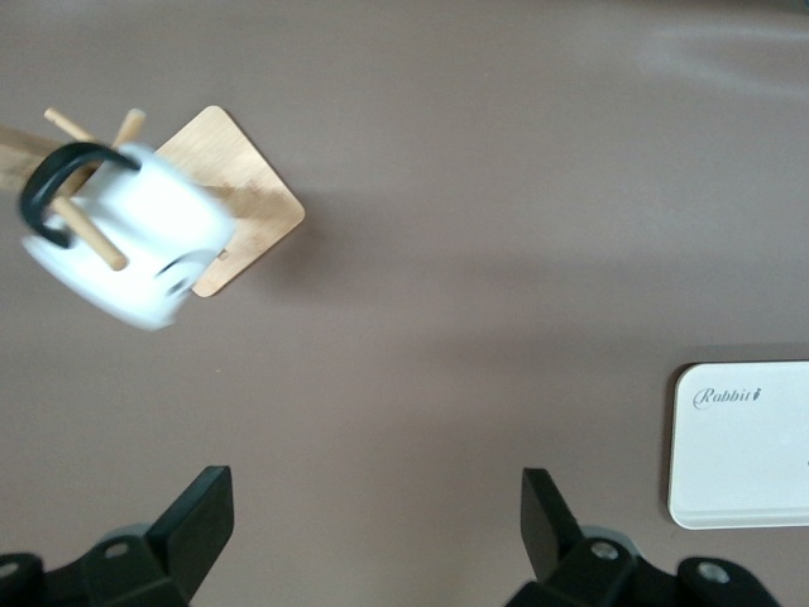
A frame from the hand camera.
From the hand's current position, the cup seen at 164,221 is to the left.
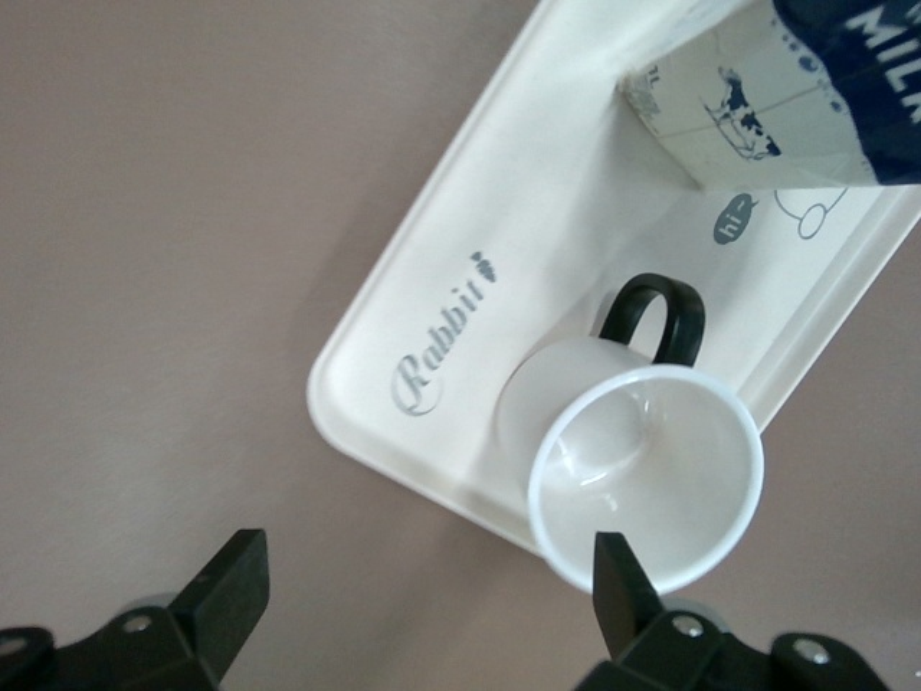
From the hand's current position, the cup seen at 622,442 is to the right.
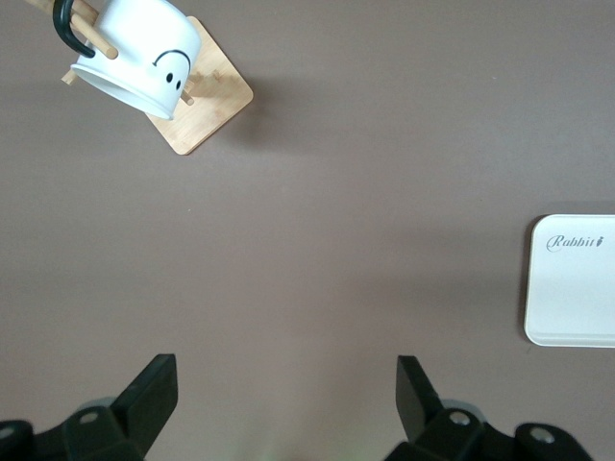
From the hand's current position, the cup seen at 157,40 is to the left.
